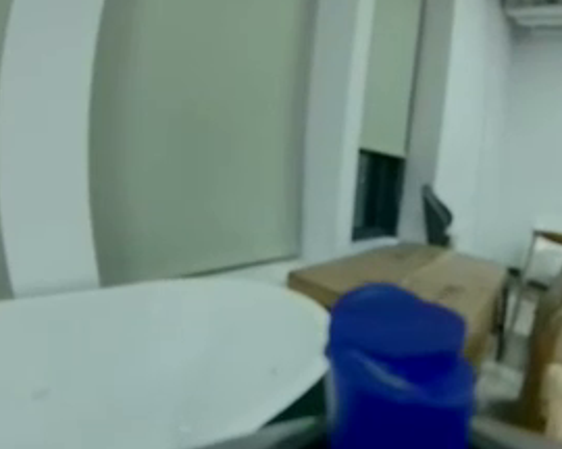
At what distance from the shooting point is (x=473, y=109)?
1811mm

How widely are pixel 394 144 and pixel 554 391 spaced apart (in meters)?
1.511

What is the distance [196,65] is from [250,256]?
664 millimetres

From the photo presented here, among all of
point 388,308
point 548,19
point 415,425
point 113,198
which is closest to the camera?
point 415,425

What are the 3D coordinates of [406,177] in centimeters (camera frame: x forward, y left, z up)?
(178.1, -73.6, 29.8)

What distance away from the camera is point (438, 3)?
59.81 inches

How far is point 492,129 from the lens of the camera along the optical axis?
211.7 centimetres

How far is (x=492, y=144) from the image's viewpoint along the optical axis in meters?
2.157

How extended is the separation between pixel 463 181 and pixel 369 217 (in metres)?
0.714

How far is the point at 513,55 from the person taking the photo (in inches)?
85.67

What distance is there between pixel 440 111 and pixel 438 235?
82.7cm

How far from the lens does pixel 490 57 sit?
1.902m

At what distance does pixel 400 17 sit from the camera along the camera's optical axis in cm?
147.9

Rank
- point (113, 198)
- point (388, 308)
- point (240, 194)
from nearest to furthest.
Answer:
point (388, 308) < point (113, 198) < point (240, 194)

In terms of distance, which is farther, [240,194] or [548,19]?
[548,19]

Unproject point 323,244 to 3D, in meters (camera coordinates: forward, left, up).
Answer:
(1.243, -0.165, -0.077)

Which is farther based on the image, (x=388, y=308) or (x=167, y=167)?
(x=167, y=167)

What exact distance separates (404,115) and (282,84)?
872 mm

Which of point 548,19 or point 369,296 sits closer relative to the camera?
point 369,296

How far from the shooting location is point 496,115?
7.016 feet

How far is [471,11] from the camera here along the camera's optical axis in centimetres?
158.8

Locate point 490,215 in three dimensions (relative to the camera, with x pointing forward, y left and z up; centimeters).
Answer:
(241.8, -185.6, 13.1)

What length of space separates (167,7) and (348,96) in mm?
649
